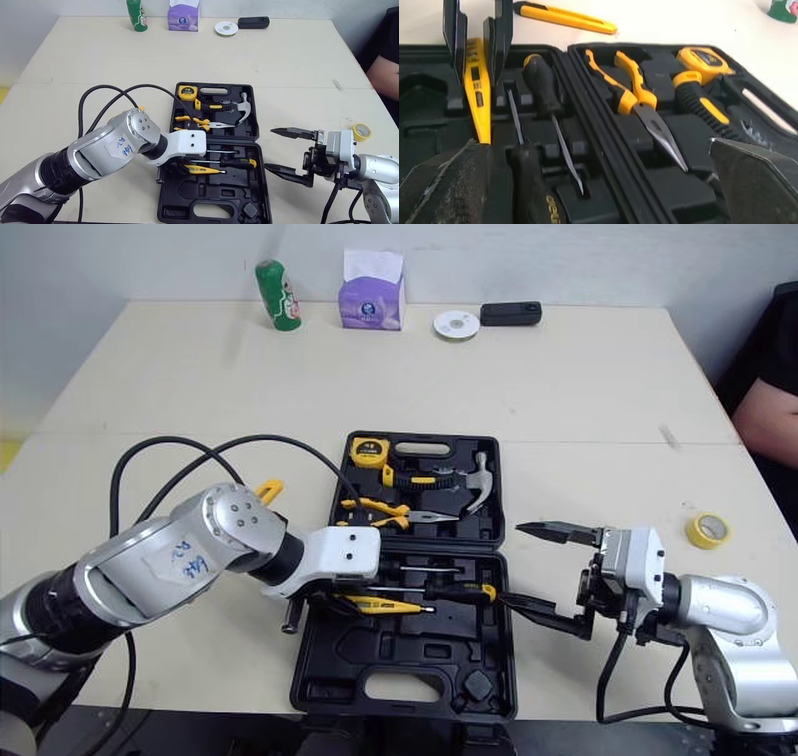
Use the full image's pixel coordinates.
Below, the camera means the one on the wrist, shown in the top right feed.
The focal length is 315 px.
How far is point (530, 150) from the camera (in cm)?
20.2
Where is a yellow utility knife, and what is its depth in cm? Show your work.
Position in the image: (566, 18)
Endpoints: (519, 7), (616, 29)
Apparent span = sqrt((616 - 519)^2 + (29 - 7)^2) = 99 px
Actual span: about 13.6 cm
Distance from the camera = focal length * actual span / apparent span = 315 * 13.6 / 99 = 43.3 cm
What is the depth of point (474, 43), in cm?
25.9
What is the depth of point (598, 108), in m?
0.240
